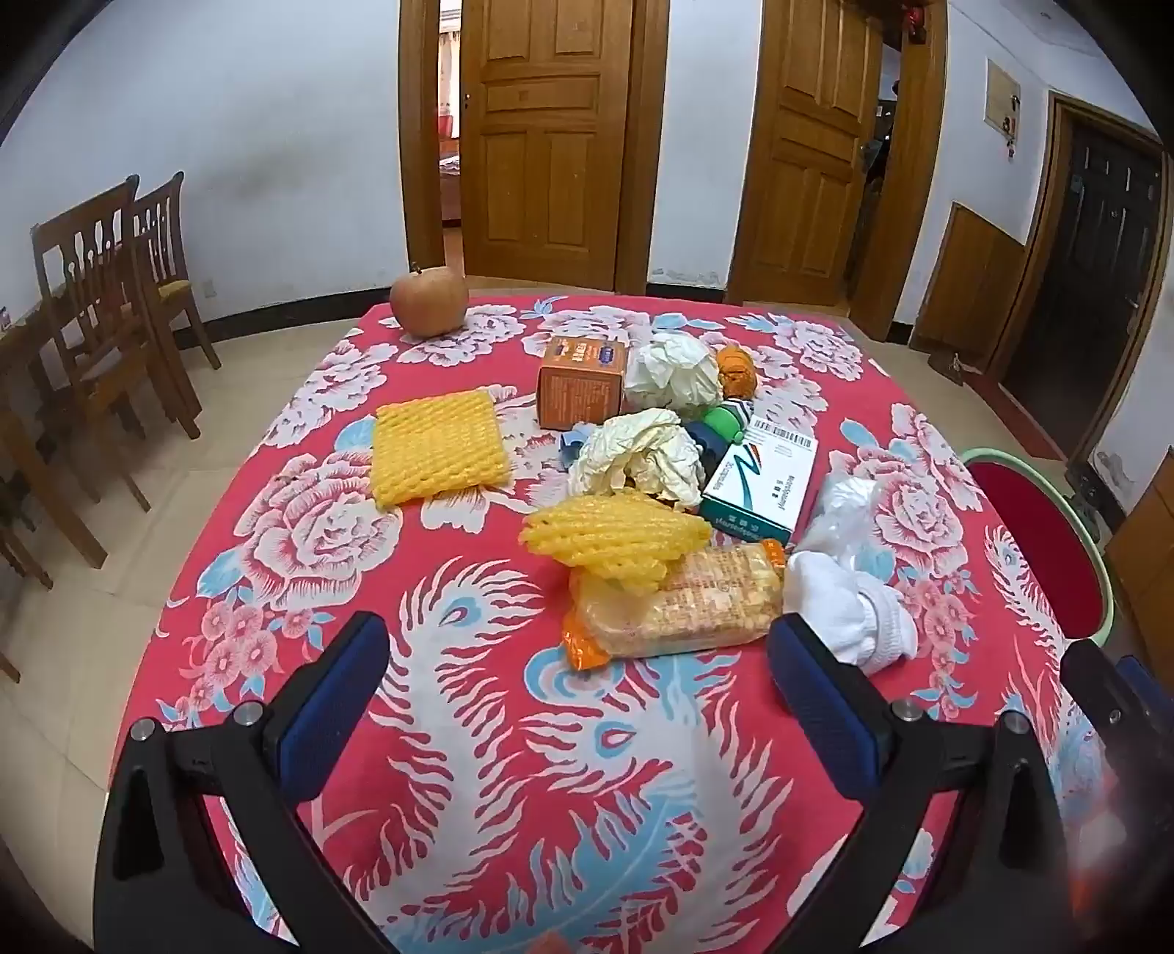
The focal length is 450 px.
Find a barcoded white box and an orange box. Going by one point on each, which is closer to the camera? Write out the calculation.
Barcoded white box: at (756, 492), depth: about 21.5 cm
Orange box: at (580, 376), depth: about 24.8 cm
Comparison: 21.5 < 24.8
Answer: barcoded white box
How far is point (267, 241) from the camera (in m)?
1.40
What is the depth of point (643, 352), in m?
0.24
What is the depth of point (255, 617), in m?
0.17
